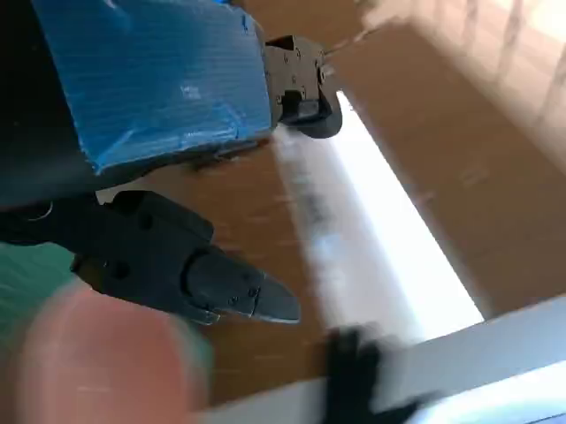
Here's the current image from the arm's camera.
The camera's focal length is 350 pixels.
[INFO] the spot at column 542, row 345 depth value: 0.8 metres.
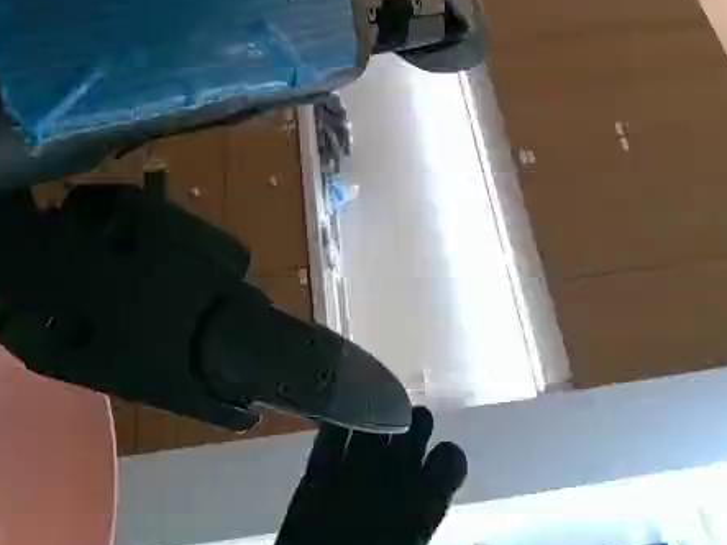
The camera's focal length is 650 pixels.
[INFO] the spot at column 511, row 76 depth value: 1.9 metres.
